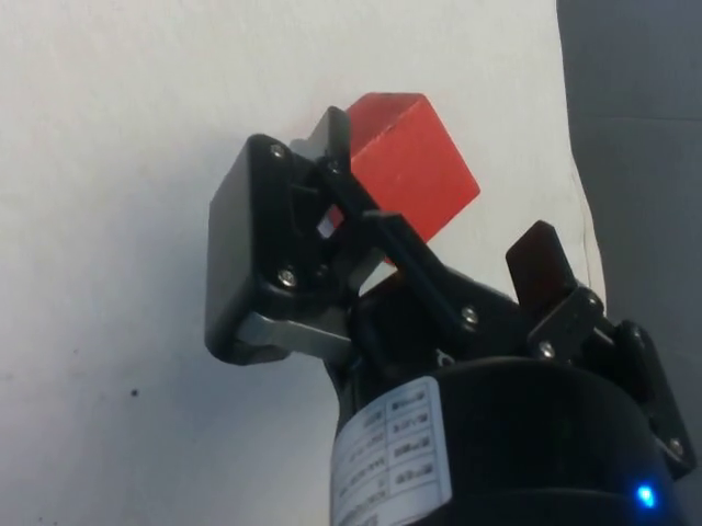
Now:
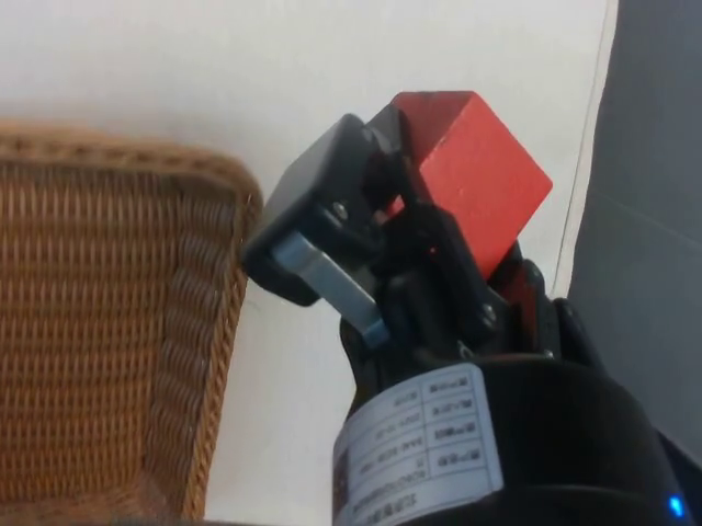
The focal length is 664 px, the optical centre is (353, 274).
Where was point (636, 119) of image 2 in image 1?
[642, 252]
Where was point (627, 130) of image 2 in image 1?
[636, 264]
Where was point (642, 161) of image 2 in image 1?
[660, 293]
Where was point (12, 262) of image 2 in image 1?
out of view
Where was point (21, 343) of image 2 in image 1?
out of view
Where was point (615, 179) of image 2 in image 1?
[637, 313]
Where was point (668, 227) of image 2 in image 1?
out of view
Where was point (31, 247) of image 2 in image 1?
out of view
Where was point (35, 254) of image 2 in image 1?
out of view
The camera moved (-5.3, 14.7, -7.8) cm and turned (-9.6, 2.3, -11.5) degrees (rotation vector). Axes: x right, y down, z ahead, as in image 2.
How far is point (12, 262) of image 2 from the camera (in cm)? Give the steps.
Match in image 1: out of view, so can't triangulate
Estimated depth: about 36.4 cm
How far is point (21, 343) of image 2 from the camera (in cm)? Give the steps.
Match in image 1: out of view, so can't triangulate
Estimated depth: about 38.8 cm
